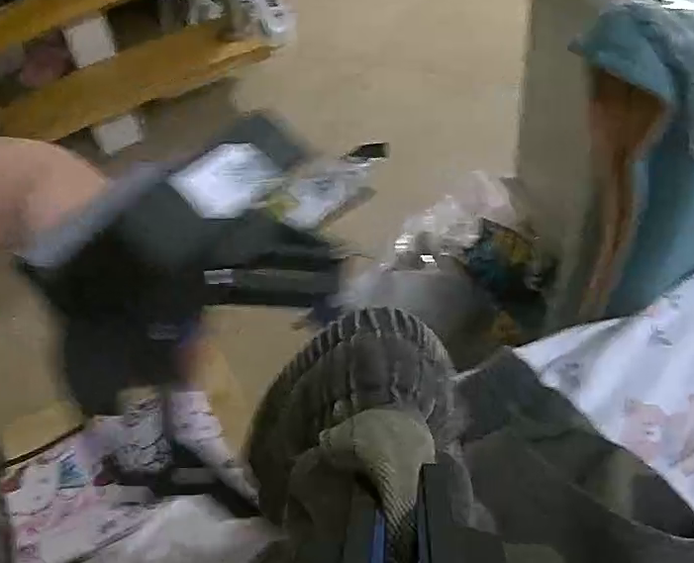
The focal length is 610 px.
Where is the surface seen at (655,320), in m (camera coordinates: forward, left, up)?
(0.358, -0.199, -0.023)

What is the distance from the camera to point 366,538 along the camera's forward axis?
9.2cm

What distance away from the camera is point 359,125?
4.248 feet

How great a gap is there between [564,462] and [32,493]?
0.70 metres

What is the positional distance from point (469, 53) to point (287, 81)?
0.46m

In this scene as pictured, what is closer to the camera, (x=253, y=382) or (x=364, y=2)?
(x=253, y=382)

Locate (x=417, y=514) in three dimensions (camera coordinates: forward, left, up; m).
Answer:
(0.102, -0.012, -0.041)

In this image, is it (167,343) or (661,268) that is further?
(661,268)

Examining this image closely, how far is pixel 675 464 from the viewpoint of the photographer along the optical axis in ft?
1.05

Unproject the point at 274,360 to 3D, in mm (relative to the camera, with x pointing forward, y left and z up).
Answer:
(951, 114, -123)

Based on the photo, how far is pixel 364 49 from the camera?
150.1cm

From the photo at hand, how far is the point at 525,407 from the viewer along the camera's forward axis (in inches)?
12.60

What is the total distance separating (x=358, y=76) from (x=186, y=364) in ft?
4.25

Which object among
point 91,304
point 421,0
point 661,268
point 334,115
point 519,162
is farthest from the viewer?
point 421,0

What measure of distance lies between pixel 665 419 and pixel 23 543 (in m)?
0.74

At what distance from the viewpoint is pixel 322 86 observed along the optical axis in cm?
141.2

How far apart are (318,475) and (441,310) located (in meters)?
0.73

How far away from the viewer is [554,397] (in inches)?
12.78

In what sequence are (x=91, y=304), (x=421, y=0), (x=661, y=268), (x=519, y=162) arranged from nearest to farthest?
1. (x=91, y=304)
2. (x=661, y=268)
3. (x=519, y=162)
4. (x=421, y=0)

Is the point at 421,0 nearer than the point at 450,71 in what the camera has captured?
No

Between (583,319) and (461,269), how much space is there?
1.488 ft

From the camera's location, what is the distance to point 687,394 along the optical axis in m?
0.33

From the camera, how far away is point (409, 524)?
0.337ft
